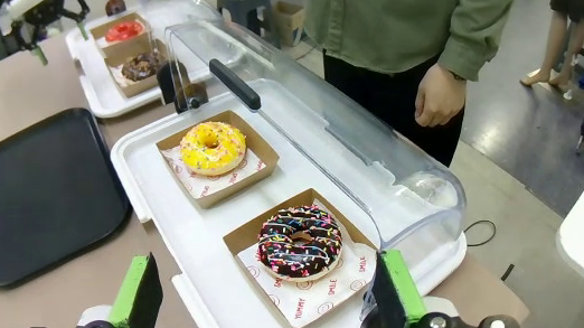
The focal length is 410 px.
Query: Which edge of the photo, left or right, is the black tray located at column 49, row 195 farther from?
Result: right
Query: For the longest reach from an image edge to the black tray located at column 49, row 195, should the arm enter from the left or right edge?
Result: right
